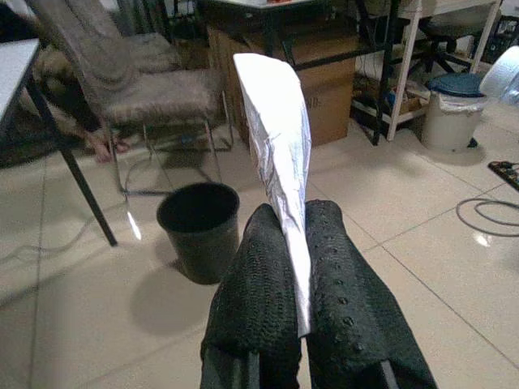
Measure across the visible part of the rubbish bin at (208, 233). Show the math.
Actual size ≈ 18.8 cm
Edges: (168, 233), (238, 233)
Size in the image = 238 - 168 = 70 px
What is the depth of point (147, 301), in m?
0.982
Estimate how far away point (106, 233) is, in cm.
112.2
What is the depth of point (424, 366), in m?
0.060
